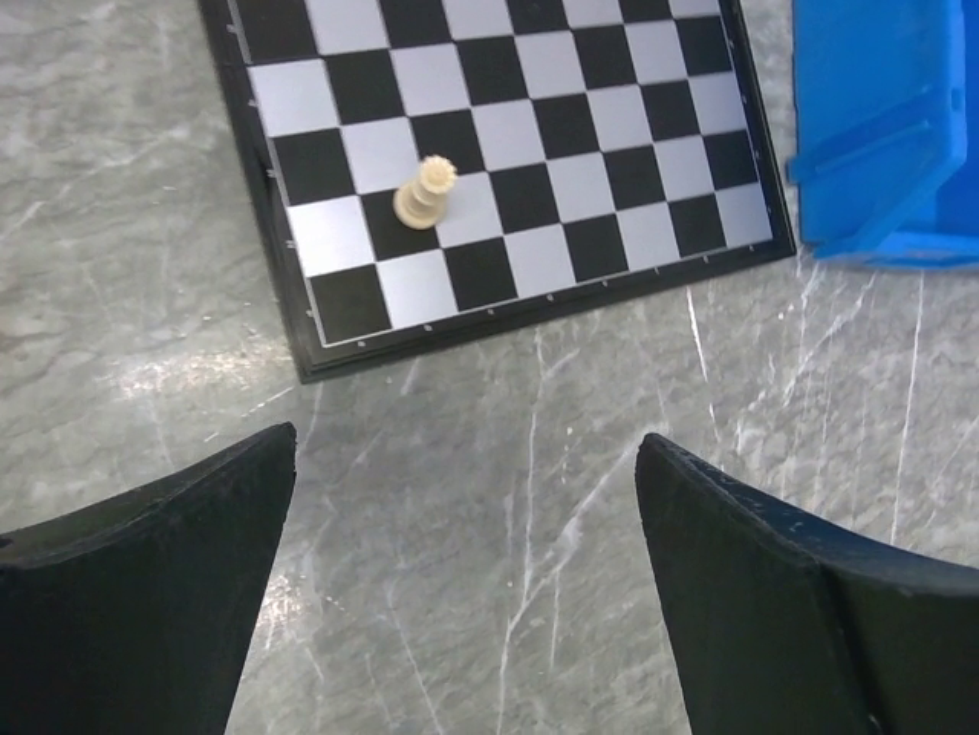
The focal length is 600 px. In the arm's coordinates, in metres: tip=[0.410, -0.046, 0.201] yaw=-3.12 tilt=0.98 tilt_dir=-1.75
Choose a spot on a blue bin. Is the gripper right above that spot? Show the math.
Blue bin: pixel (884, 167)
Spot straight below the gripper: (381, 426)
Error right in the image ≈ 0.270 m
Error up in the image ≈ 0.148 m
Image right, in the arm's axes = (cos(yaw), sin(yaw)) = (cos(-3.12), sin(-3.12)) = (-1.000, -0.022)
Image up, in the arm's axes = (-sin(yaw), cos(yaw)) = (0.022, -1.000)
Move = error right · image right + error up · image up = 0.270 · (-1.000, -0.022) + 0.148 · (0.022, -1.000) = (-0.267, -0.154) m
Goal = tip + move = (0.410, -0.046) + (-0.267, -0.154) = (0.143, -0.200) m
Length of the move = √((-0.267)² + (-0.154)²) = 0.308 m
Lined up (within 0.02 m)? 0.308 ≥ 0.02, so no
